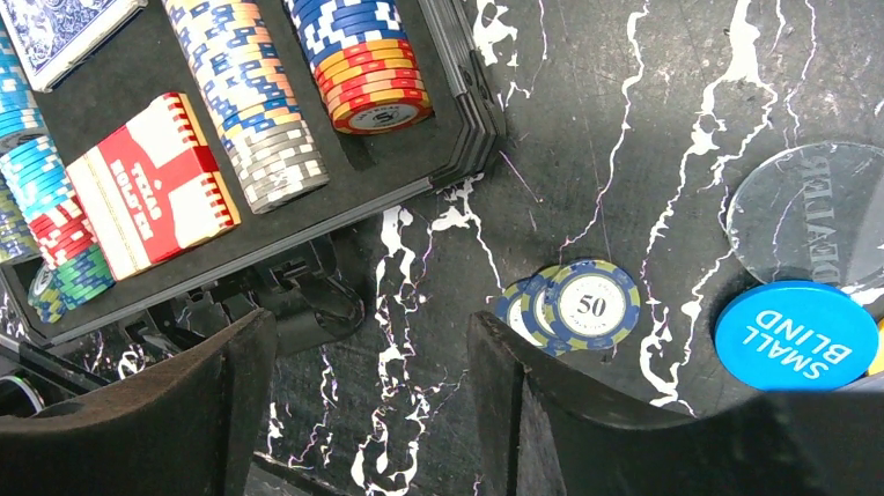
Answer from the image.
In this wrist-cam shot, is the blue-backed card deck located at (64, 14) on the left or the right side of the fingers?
left

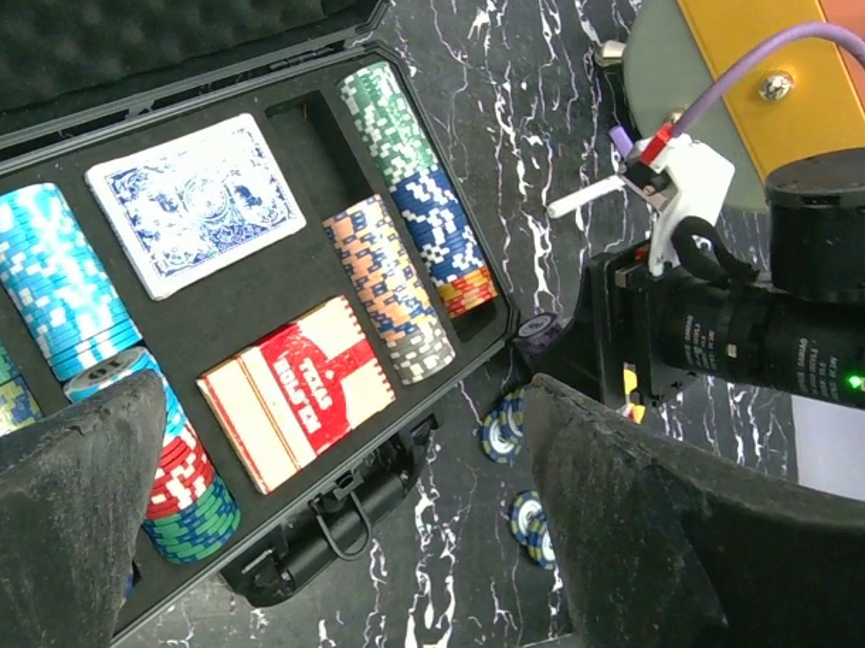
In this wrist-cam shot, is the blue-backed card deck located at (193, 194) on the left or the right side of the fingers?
left

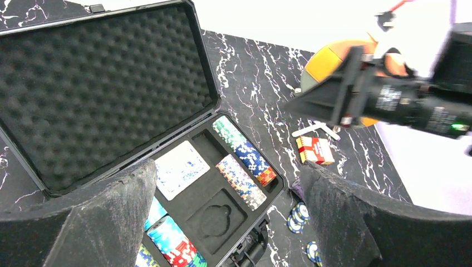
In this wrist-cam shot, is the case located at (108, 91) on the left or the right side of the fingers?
left

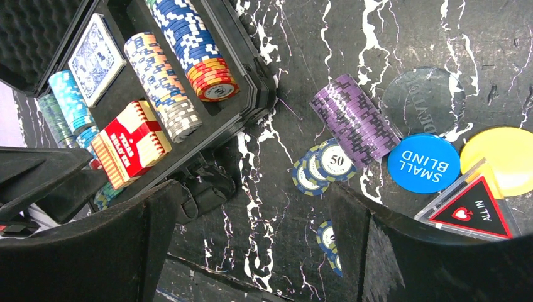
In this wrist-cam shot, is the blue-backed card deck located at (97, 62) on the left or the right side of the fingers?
left

